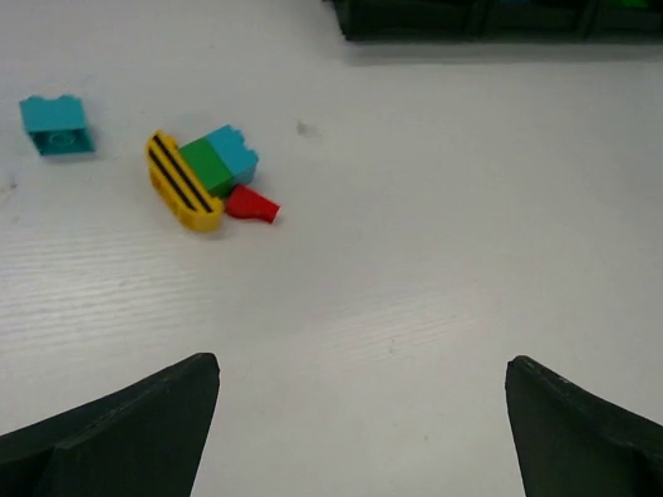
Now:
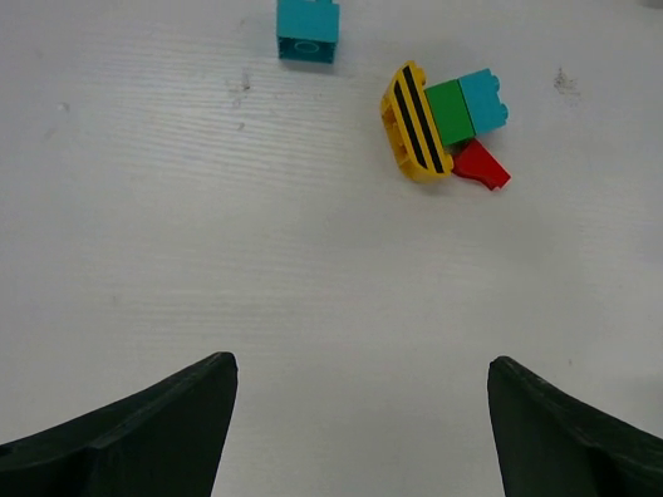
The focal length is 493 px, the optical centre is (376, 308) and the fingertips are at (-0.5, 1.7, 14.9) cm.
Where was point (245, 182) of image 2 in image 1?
[31, 267]
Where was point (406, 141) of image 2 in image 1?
[174, 195]
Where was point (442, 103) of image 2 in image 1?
[197, 158]
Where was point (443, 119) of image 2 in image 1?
[202, 170]
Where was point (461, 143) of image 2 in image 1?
[225, 188]
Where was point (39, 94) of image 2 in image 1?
out of view
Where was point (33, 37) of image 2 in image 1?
out of view
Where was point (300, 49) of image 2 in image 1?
[56, 143]
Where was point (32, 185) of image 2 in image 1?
out of view
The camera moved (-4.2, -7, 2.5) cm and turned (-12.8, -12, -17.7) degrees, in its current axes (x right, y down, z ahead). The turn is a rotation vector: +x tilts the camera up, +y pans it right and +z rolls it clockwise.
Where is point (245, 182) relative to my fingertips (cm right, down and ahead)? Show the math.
In image 1: (31, 267)
Lens distortion: small
With the camera's turn undone = (31, 267) rotated by (12.8, 12, 17.7) degrees = (192, 79)
Parallax in y = 79 − 182 = -103 px
Pixels from centre = 79 − 308 = -229 px
Depth = (focal length × move down − pixels from centre × move ahead) ÷ parallax = (493 × (-7) − (-229) × 2.5) ÷ (-103) = (-3451 − (-572.5)) ÷ (-103) = -2878.5 ÷ (-103) = 27.9 cm
Right of the camera = (x − centre x) × depth ÷ focal length = (245 − 376) × 27.9 ÷ 493 = -7.4 cm
Down from the camera = (y − centre y) × depth ÷ focal length = (182 − 308) × 27.9 ÷ 493 = -7.1 cm
From the fingertips = (right, down, depth) − fingertips = (-7.4, -7.1, 27.9) − (-0.5, 1.7, 14.9) = (-6.9, -8.8, 13.0) cm
Between the fingers? no
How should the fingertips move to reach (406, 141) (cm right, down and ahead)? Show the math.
In image 1: (174, 195)
Lens distortion: small
With the camera's turn undone = (174, 195) rotated by (12.8, 12, 17.7) degrees = (334, 38)
Parallax in y = 38 − 141 = -103 px
Pixels from centre = 38 − 308 = -270 px
Depth = (focal length × move down − pixels from centre × move ahead) ÷ parallax = (493 × (-7) − (-270) × 2.5) ÷ (-103) = (-3451 − (-675)) ÷ (-103) = -2776 ÷ (-103) = 27.0 cm
Right of the camera = (x − centre x) × depth ÷ focal length = (406 − 376) × 27.0 ÷ 493 = 1.6 cm
Down from the camera = (y − centre y) × depth ÷ focal length = (141 − 308) × 27.0 ÷ 493 = -9.1 cm
From the fingertips = (right, down, depth) − fingertips = (1.6, -9.1, 27.0) − (-0.5, 1.7, 14.9) = (2.1, -10.8, 12.1) cm
Between the fingers? no
